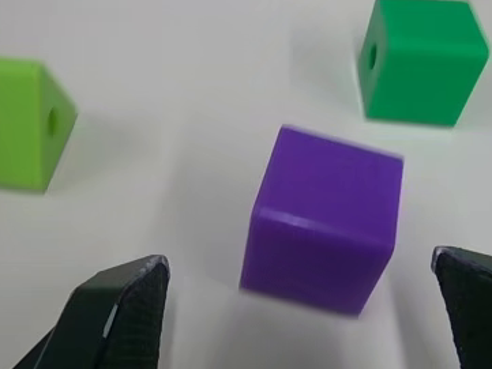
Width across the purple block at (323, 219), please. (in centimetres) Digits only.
3.0

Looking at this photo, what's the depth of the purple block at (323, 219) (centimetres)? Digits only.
11.1

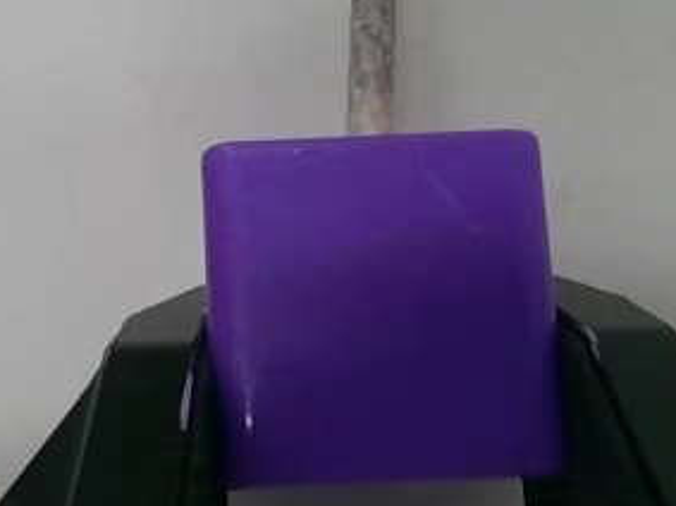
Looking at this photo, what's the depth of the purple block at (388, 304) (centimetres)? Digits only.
7.7

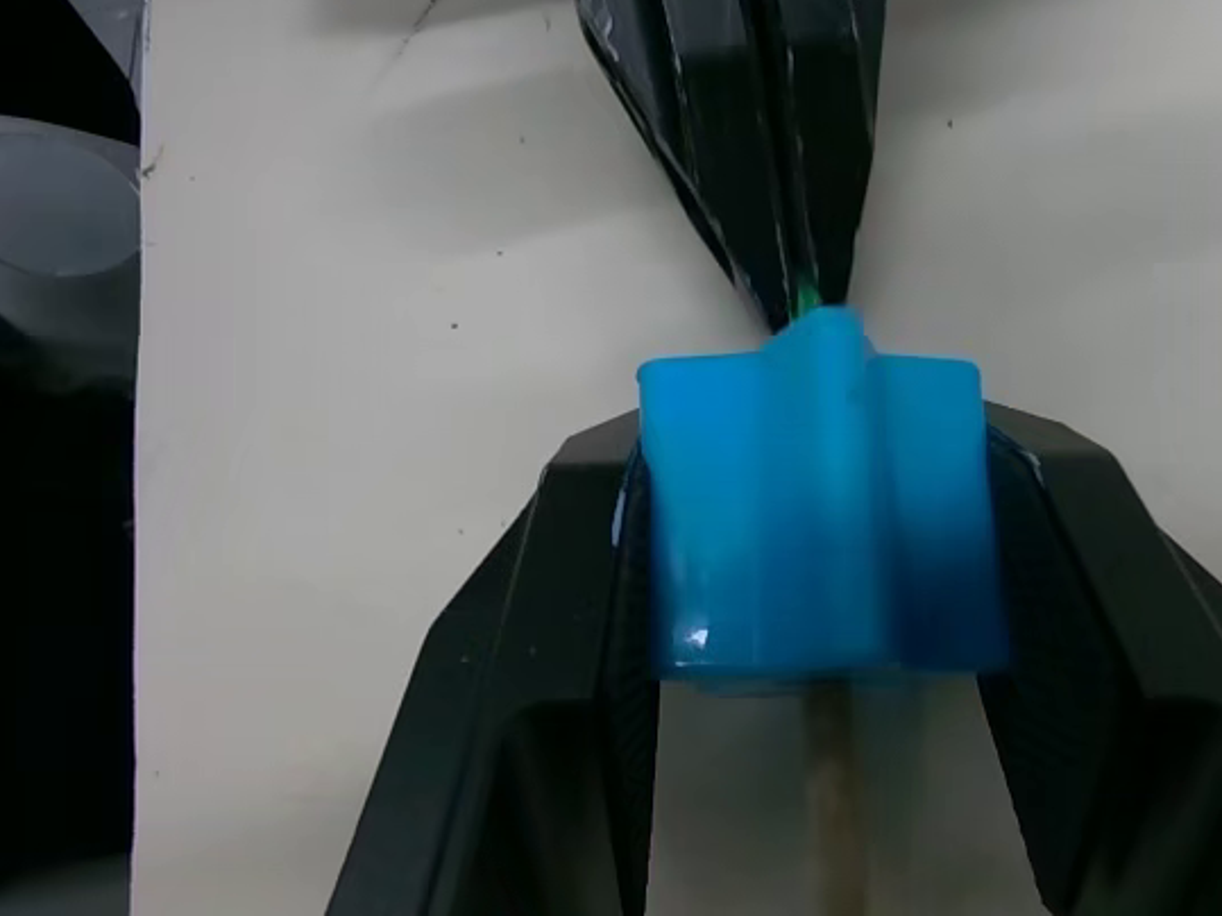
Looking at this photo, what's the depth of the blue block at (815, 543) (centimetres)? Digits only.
7.2

